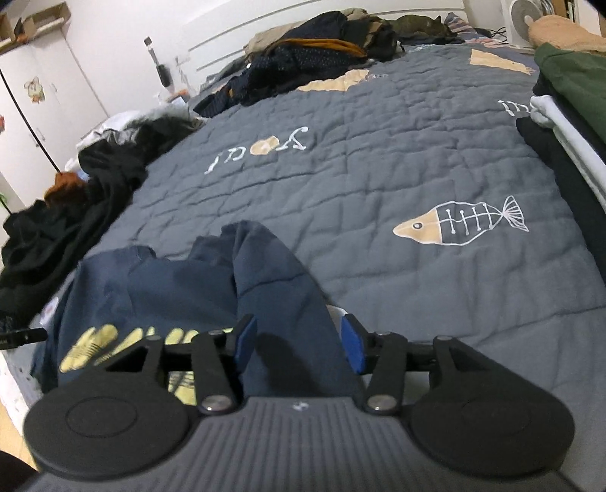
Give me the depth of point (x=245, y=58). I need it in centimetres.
131.4 cm
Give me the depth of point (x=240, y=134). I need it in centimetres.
57.9 cm
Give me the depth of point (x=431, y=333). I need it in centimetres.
18.2 cm
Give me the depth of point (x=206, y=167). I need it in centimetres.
51.4 cm
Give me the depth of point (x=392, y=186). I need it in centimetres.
30.5 cm
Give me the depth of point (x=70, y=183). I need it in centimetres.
55.7 cm
